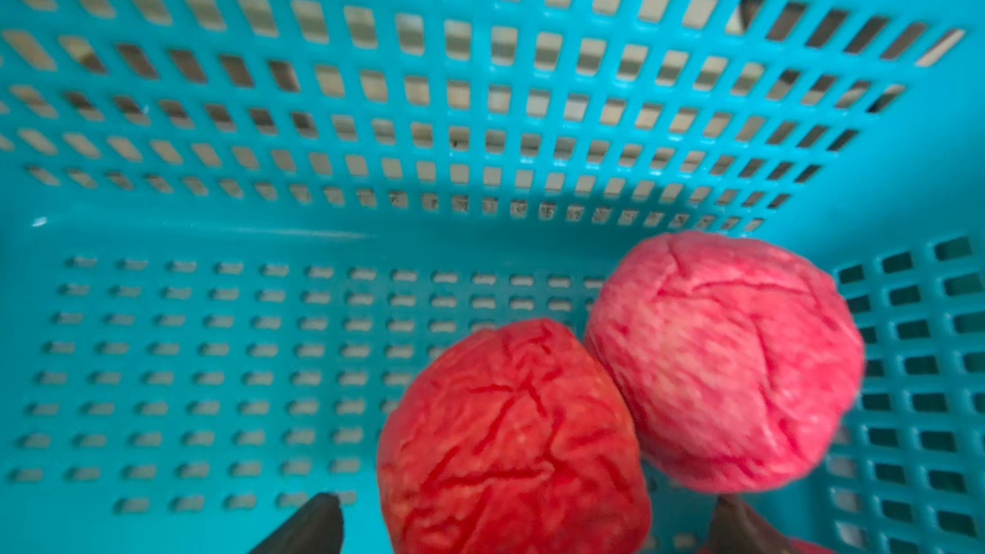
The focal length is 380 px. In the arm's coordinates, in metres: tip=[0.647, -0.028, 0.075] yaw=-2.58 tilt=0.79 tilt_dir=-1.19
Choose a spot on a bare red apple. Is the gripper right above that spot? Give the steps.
Bare red apple: pixel (514, 476)
Spot straight below the gripper: (527, 512)
Offset right in the image ≈ -0.007 m
Offset up in the image ≈ 0.010 m
Image right, in the arm's axes = (cos(yaw), sin(yaw)) = (cos(-2.58), sin(-2.58)) = (-0.846, -0.533)
Image up, in the arm's axes = (-sin(yaw), cos(yaw)) = (0.533, -0.846)
Move = offset right · image right + offset up · image up = -0.007 · (-0.846, -0.533) + 0.010 · (0.533, -0.846) = (0.011, -0.005) m
Target = tip + move = (0.647, -0.028) + (0.011, -0.005) = (0.658, -0.033) m
Distance to move = √(0.011² + (-0.005)²) = 0.012 m
Lined up (within 0.02 m)? 0.012 < 0.02, so yes
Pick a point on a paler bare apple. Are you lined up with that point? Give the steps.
Paler bare apple: pixel (721, 364)
Spot straight below the gripper: (527, 512)
Offset right in the image ≈ 0.042 m
Offset up in the image ≈ 0.033 m
Image right, in the arm's axes = (cos(yaw), sin(yaw)) = (cos(-2.58), sin(-2.58)) = (-0.846, -0.533)
Image up, in the arm's axes = (-sin(yaw), cos(yaw)) = (0.533, -0.846)
Move = offset right · image right + offset up · image up = 0.042 · (-0.846, -0.533) + 0.033 · (0.533, -0.846) = (-0.018, -0.050) m
Target = tip + move = (0.647, -0.028) + (-0.018, -0.050) = (0.629, -0.078) m
Distance to move = √((-0.018)² + (-0.050)²) = 0.053 m
Lined up (within 0.02 m)? 0.053 ≥ 0.02, so no
